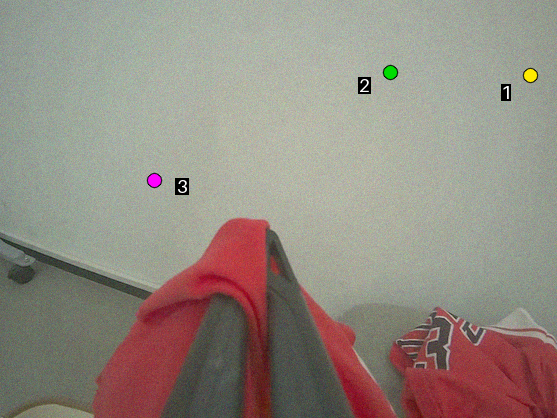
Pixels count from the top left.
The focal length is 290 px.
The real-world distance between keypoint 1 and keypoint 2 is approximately 20 centimeters.
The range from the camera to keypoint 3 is 66 centimeters.
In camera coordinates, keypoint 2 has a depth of 48 centimeters.
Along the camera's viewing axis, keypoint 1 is 43 centimeters out.
